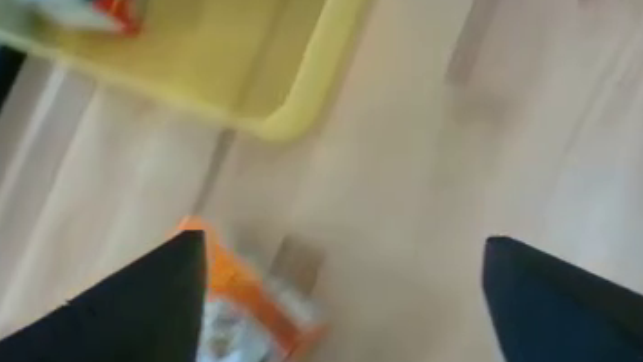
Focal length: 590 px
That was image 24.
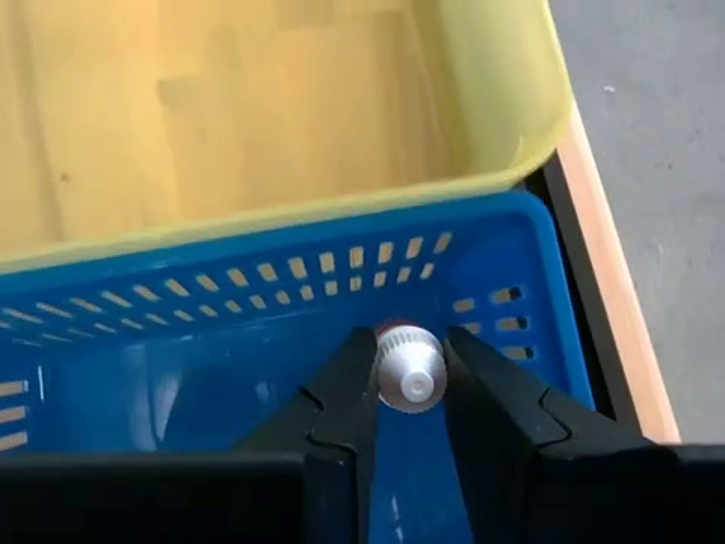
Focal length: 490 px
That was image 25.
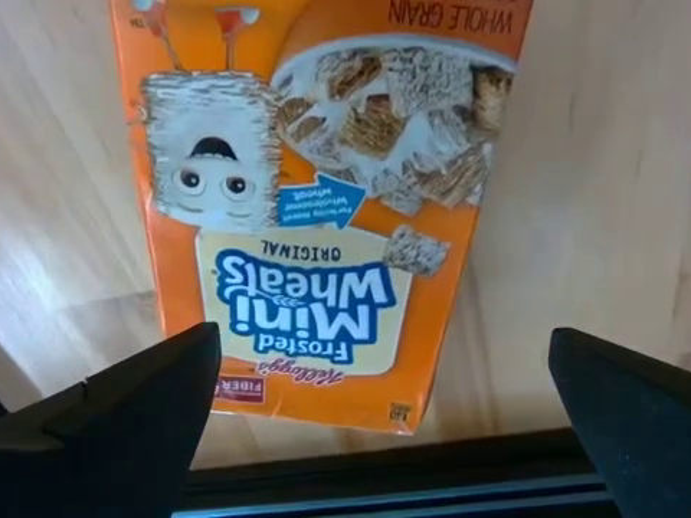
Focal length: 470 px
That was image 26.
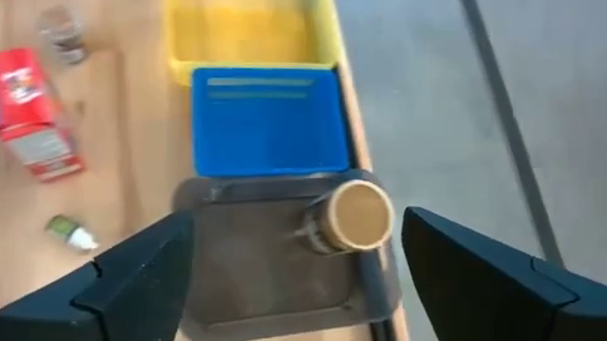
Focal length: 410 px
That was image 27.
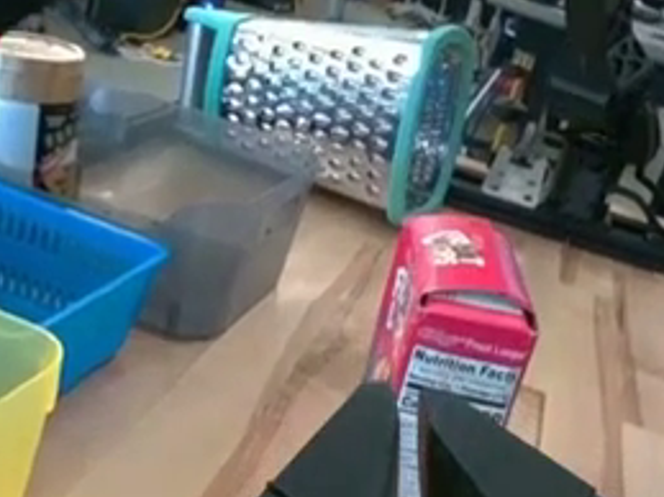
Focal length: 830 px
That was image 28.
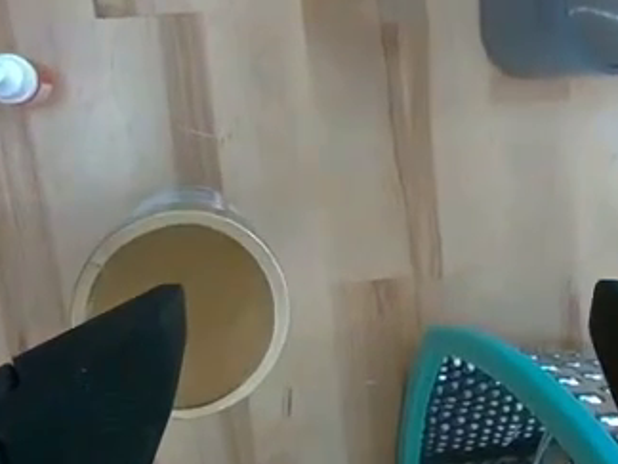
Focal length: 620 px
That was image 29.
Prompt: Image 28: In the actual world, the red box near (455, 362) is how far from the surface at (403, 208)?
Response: 40.2 cm.

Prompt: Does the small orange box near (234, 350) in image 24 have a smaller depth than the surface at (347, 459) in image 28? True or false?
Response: False.

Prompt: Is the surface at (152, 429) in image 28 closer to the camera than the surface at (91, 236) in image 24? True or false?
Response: False.

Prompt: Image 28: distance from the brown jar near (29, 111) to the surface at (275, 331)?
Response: 18.5 cm.

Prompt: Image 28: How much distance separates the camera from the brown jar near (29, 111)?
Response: 44.8 cm.

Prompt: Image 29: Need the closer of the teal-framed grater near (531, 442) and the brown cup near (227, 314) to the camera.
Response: The brown cup.

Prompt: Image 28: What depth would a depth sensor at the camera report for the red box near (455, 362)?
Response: 27.8 cm.

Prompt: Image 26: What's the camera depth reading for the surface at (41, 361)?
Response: 19.7 cm.

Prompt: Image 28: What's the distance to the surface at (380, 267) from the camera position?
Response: 60.7 cm.

